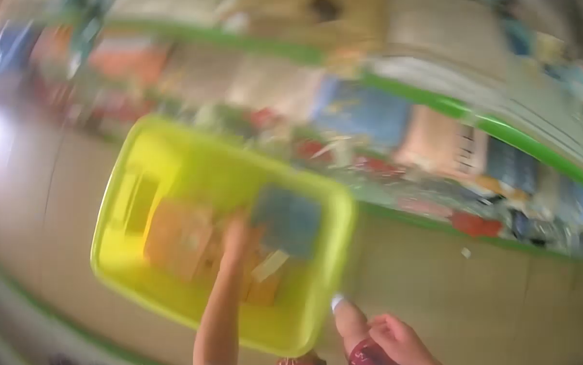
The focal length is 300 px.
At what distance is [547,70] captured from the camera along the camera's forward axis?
37.9 centimetres

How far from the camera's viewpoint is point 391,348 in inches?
17.23

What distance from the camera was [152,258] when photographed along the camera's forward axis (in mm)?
762

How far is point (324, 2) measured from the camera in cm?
27.9

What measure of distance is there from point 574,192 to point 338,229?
0.754 metres

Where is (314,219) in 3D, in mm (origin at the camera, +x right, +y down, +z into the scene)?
(58, 96, 760)

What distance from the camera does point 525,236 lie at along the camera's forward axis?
0.922 metres

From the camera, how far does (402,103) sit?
543mm

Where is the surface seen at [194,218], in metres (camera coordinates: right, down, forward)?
(-0.288, 0.101, 0.829)

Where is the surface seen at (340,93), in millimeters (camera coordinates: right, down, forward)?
(90, -171, 548)

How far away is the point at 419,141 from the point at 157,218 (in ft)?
2.408

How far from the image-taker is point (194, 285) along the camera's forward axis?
77.3 centimetres

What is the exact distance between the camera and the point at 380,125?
1.841ft

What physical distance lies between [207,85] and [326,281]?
0.512 metres

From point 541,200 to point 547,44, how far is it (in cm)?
47.5

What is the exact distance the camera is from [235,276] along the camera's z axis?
19.57 inches
